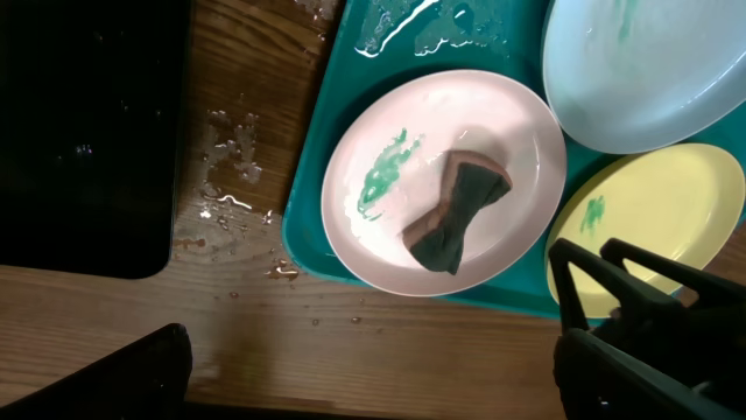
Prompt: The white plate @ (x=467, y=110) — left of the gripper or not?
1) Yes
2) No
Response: 2

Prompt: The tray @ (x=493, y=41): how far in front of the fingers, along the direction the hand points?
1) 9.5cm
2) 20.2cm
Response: 2

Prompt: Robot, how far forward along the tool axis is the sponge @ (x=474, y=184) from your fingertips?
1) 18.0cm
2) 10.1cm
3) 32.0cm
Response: 1

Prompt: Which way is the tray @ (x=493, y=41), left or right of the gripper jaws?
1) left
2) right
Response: 2

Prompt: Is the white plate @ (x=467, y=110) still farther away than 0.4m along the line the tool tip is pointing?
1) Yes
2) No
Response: 2

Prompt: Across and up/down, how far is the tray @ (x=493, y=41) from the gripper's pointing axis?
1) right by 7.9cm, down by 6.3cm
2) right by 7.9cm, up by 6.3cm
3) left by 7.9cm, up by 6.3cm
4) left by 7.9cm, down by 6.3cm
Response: 2

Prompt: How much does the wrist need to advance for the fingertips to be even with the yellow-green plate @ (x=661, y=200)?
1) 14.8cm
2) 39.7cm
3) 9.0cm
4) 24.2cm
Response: 4

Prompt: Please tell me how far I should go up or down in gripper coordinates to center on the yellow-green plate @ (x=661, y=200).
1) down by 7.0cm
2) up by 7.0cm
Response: 1

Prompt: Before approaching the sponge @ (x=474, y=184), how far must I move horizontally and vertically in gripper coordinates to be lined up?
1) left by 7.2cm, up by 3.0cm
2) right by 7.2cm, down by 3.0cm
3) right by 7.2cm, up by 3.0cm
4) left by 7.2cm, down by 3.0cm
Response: 2

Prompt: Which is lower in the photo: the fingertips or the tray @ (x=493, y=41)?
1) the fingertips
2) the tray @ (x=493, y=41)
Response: 1

